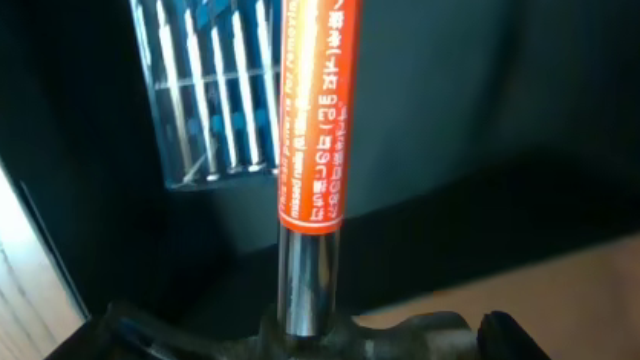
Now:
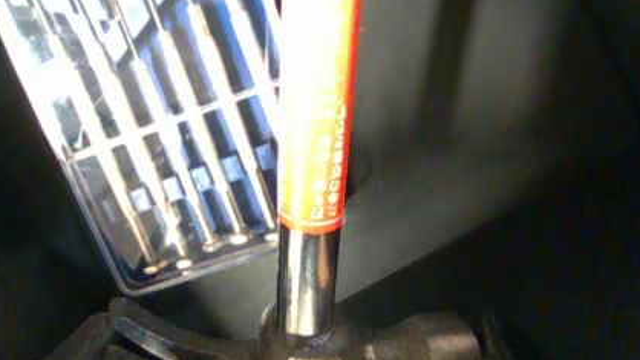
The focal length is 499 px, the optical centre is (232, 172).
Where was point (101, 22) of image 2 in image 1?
[194, 0]
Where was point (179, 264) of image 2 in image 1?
[209, 177]
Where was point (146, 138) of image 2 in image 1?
[206, 84]
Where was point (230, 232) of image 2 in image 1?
[249, 163]
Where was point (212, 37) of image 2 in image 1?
[267, 25]
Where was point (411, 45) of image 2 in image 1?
[397, 59]
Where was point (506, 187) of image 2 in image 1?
[441, 170]
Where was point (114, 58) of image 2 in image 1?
[197, 26]
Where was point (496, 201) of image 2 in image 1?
[433, 178]
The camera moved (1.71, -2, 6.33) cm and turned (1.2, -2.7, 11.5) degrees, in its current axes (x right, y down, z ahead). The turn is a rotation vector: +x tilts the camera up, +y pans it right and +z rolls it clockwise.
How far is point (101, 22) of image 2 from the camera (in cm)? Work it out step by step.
In image 1: (194, 0)
Lens distortion: small
Without the rotation = (194, 0) rotated by (-1.2, 2.7, -11.5) degrees = (186, 21)
Disparity in x = 186 - 101 = 85 px
Pixels from centre = 186 - 232 = -46 px
Depth = (focal length * move right - pixels from centre * move ahead) / disparity = (499 * 1.71 - (-46) * 6.33) / 85 = (853.29 - (-291.18)) / 85 = 1144.47 / 85 = 13.5 cm
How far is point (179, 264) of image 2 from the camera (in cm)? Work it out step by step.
In image 1: (209, 177)
Lens distortion: small
Without the rotation = (209, 177) rotated by (-1.2, 2.7, -11.5) degrees = (235, 190)
Disparity in y = 190 - 264 = -74 px
Pixels from centre = 190 - 172 = 18 px
Depth = (focal length * move down - pixels from centre * move ahead) / disparity = (499 * (-2) - 18 * 6.33) / (-74) = (-998 - 113.94) / (-74) = -1111.94 / (-74) = 15.0 cm
